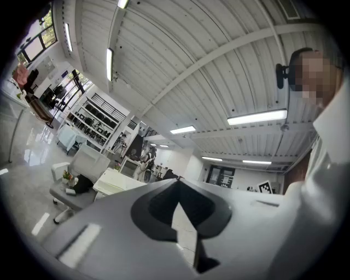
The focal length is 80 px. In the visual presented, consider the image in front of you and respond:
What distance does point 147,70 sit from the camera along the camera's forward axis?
167.3cm

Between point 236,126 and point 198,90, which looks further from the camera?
point 236,126

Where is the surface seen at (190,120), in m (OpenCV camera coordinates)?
(0.487, -0.692, 2.855)

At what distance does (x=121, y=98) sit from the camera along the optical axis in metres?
3.26

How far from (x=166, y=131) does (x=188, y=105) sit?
2.58 meters

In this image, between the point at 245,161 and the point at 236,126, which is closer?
the point at 236,126

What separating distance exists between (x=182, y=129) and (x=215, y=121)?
3.571ft

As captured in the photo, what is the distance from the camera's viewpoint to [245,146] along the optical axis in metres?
2.67

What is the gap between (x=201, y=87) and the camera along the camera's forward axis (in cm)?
163.1

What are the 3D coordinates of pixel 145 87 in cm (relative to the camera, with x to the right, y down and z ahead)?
(-100.7, -164.9, 227.4)

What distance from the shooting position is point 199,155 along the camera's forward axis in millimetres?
5066

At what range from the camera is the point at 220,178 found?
4.90m

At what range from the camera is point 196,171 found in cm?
492.6

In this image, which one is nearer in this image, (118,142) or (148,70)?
(148,70)

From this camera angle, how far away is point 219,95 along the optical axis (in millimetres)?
1610

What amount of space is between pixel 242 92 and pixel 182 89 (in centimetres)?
137.1

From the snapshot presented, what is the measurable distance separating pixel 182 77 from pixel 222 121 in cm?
163.7
